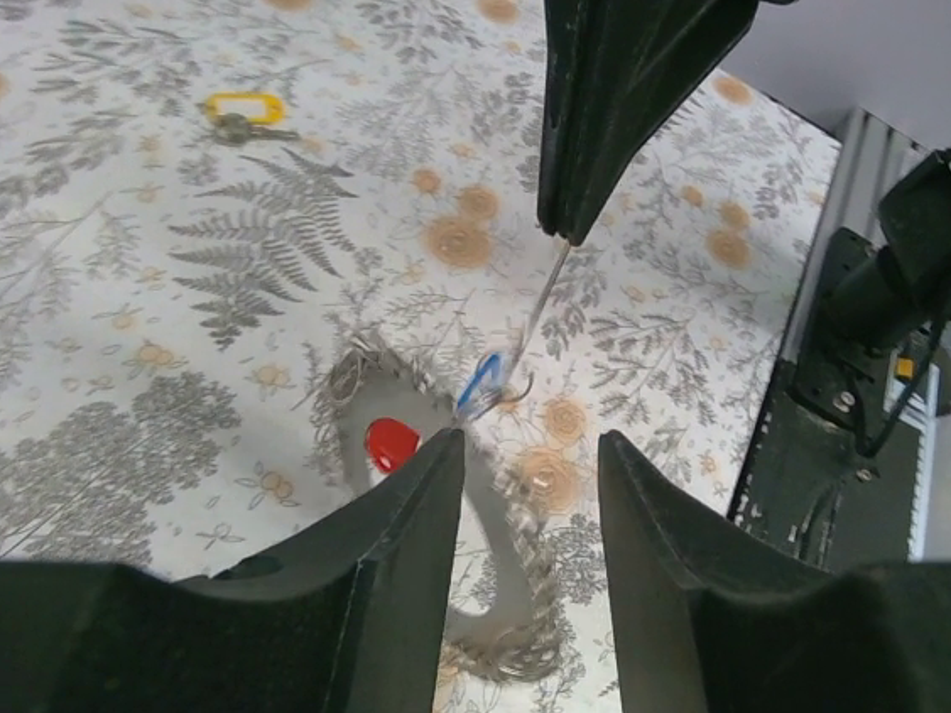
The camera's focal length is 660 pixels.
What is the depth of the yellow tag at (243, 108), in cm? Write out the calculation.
Real span ≈ 5.0 cm
Edges: (205, 108), (284, 108)
Span in pixels = 284 − 205 = 79 px
Depth = focal length × real span / span in pixels = 660 × 5.0 / 79 = 41.8 cm
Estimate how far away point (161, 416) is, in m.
0.329
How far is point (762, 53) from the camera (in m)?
0.706
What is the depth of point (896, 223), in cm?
43.0
